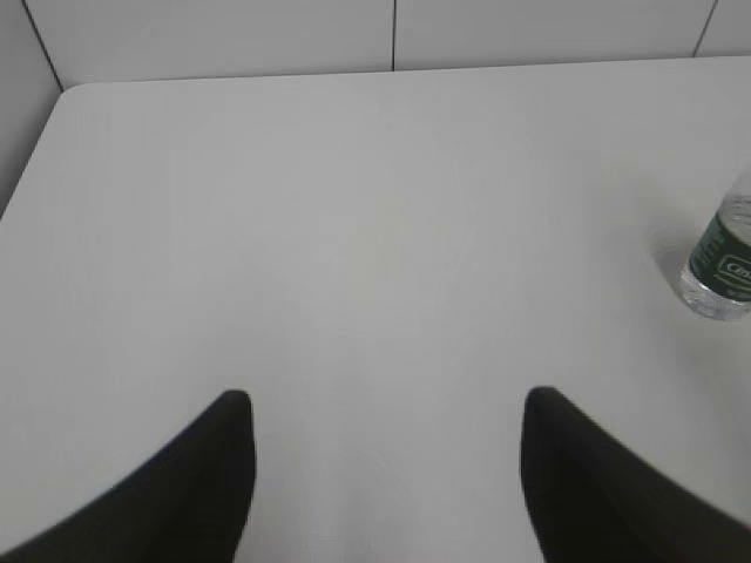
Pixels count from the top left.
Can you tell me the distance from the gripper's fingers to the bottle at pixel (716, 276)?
around 40.2 cm
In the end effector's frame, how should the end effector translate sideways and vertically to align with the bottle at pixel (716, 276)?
right 24.8 cm and down 8.9 cm
